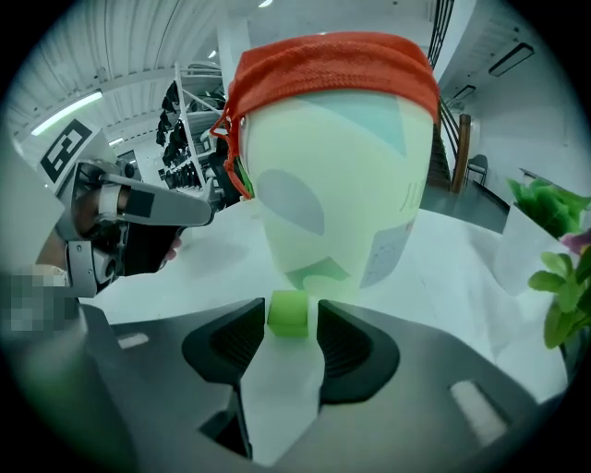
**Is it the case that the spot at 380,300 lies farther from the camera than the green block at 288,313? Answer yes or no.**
yes

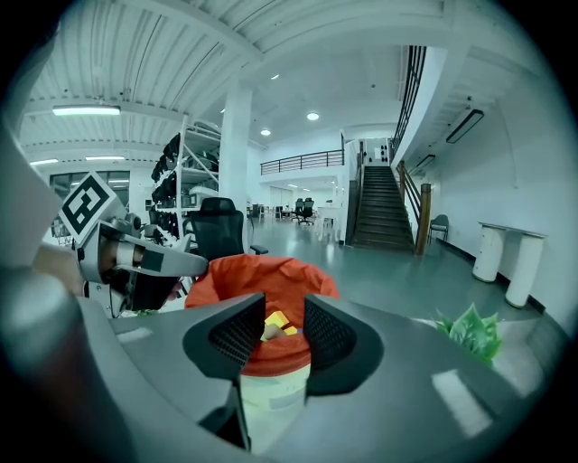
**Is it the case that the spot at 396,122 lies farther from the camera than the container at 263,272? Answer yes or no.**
yes

